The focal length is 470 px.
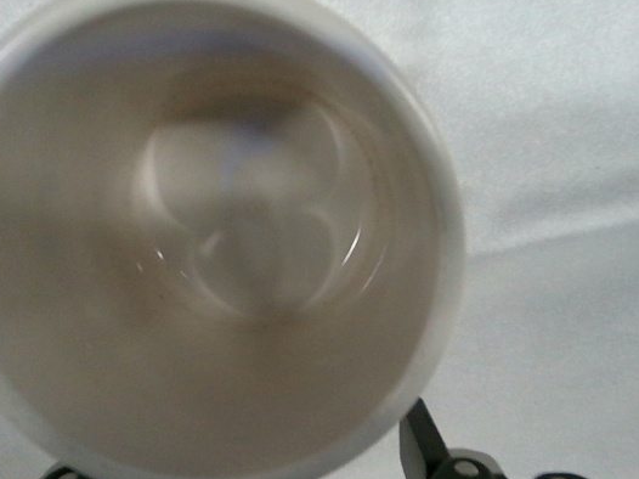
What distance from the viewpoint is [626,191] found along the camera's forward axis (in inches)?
6.49

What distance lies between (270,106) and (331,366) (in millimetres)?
87

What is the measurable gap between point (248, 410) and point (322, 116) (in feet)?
0.318

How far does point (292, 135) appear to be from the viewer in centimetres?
16.1

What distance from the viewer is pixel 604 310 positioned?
0.172 metres

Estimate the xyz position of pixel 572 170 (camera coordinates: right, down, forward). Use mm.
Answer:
(88, -24, 164)

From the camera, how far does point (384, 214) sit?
6.34 inches

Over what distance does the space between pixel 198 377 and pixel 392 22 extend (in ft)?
0.420

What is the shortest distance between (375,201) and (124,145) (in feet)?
0.277

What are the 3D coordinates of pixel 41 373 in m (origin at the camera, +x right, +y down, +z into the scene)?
(-0.058, 0.028, 0.097)

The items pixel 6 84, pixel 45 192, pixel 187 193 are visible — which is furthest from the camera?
pixel 187 193

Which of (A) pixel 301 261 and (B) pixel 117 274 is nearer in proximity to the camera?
(B) pixel 117 274

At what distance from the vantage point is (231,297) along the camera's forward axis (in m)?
0.170

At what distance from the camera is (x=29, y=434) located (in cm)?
8.8

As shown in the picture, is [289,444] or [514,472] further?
[514,472]

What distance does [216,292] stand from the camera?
0.556 feet

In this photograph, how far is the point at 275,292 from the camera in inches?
6.67

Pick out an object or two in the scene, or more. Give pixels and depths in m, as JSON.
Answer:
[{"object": "cloth", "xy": [578, 129], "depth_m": 0.162}]
